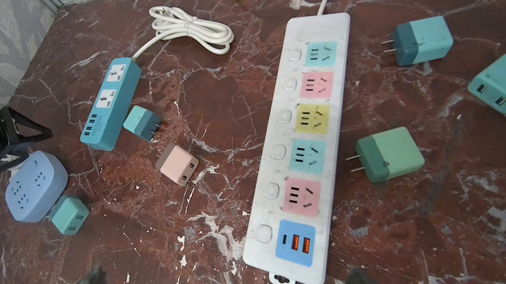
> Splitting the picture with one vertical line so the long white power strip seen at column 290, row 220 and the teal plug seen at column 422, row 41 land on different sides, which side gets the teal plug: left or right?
right
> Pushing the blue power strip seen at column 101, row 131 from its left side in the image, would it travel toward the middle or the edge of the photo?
the middle
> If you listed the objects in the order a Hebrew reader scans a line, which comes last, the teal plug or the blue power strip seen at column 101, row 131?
the blue power strip
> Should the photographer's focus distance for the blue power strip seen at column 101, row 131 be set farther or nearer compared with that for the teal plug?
farther
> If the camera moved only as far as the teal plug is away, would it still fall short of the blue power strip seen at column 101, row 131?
yes
